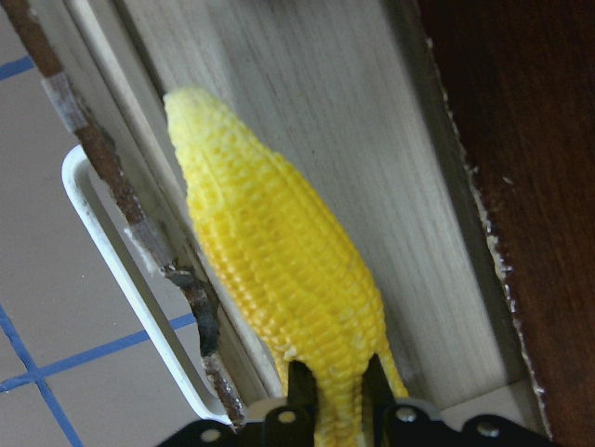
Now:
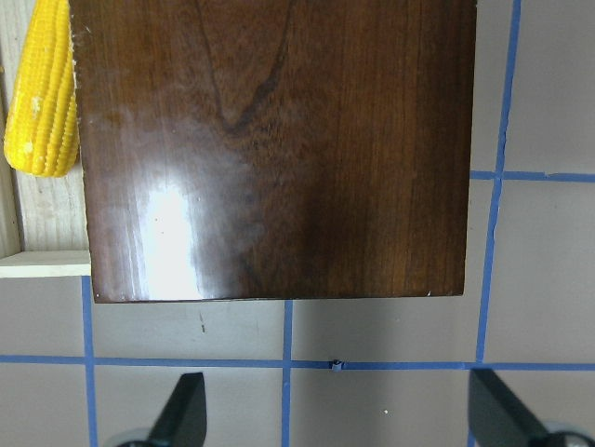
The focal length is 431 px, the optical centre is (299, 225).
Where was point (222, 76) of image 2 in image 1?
out of view
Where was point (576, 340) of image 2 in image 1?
out of view
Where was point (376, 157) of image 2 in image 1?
out of view
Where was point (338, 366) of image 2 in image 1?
out of view
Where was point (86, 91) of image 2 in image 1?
[523, 275]
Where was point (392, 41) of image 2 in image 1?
out of view
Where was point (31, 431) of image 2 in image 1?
out of view
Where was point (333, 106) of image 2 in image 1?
out of view
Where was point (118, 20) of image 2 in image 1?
[552, 145]
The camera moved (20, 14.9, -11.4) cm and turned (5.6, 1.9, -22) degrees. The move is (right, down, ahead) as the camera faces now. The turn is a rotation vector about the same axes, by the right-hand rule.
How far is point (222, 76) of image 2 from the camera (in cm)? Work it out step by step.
Same point in image 1: out of view, so can't triangulate
Estimated depth: about 27.8 cm
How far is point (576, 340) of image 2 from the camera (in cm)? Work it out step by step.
Same point in image 1: out of view, so can't triangulate
Estimated depth: about 54.2 cm
